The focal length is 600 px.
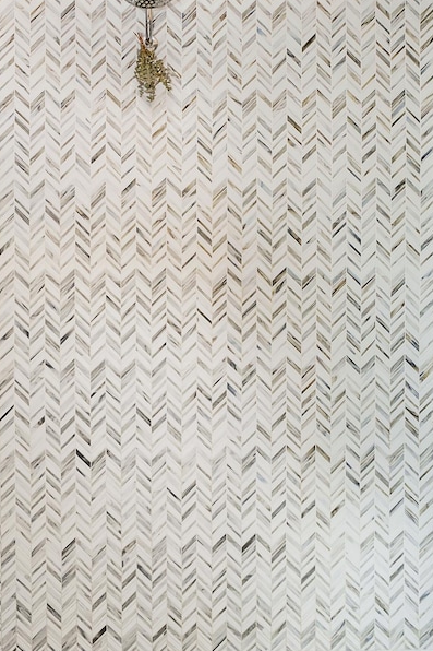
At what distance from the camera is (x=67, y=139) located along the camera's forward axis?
1.82 meters

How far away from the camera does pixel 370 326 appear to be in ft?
6.45

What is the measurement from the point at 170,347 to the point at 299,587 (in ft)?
2.84

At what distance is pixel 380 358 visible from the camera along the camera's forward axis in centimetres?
198

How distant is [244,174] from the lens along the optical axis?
1885 mm

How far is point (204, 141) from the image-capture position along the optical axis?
1864 millimetres

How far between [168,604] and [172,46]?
69.7 inches

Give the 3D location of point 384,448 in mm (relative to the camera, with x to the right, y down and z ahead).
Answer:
(534, 389, 2007)

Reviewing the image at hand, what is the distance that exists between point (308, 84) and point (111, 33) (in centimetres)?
64

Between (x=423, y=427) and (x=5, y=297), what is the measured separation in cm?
140

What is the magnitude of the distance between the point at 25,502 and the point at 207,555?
60cm

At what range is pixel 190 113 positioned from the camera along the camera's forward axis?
1.85m

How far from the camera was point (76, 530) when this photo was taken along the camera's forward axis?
1.92 meters

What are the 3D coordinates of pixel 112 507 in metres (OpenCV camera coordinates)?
(-0.33, 0.57, 1.93)

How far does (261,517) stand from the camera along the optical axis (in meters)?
1.98

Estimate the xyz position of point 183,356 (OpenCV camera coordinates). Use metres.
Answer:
(-0.11, 0.10, 1.91)

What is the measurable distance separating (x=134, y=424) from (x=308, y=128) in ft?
3.58

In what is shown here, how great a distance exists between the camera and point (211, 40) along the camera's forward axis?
6.03ft
